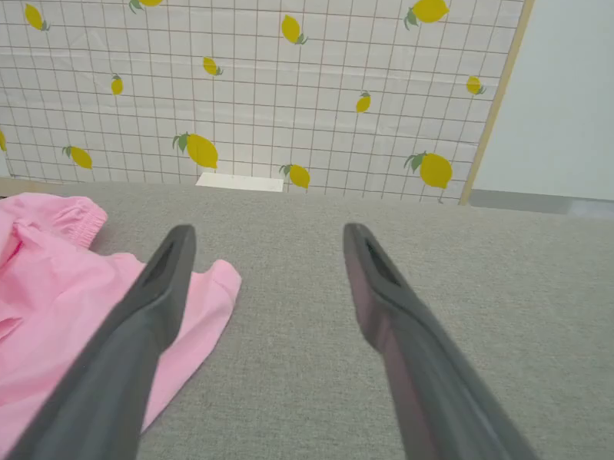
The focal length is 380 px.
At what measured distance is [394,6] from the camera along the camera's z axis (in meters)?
0.766

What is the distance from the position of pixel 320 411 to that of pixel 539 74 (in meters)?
1.078

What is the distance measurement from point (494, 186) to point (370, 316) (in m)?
1.211

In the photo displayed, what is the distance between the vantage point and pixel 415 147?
92.8 centimetres

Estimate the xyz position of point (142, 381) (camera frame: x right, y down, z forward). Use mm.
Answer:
(-32, 29, 69)

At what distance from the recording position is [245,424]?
21.1 cm

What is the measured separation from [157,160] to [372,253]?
0.956m

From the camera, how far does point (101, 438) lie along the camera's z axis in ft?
0.180

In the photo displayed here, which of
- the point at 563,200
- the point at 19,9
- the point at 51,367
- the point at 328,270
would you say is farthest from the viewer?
the point at 563,200

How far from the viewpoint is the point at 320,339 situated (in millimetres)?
265

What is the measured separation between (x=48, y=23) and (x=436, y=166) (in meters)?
0.974

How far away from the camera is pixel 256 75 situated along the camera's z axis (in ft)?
2.718

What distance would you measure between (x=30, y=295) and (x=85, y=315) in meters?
0.041

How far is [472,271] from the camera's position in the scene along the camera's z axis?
0.349 meters

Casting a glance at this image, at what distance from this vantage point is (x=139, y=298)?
0.077 m

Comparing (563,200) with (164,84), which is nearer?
(164,84)

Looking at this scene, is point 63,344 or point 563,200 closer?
point 63,344

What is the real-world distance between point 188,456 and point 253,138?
2.628 feet

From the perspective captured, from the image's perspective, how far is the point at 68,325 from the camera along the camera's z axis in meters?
0.207

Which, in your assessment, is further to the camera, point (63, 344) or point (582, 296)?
point (582, 296)

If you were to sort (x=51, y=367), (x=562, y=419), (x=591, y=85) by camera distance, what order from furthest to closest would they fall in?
(x=591, y=85), (x=562, y=419), (x=51, y=367)

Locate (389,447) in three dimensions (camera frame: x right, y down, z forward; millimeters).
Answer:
(44, 116, 213)

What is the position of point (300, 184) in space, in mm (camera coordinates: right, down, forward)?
(-18, -121, 971)
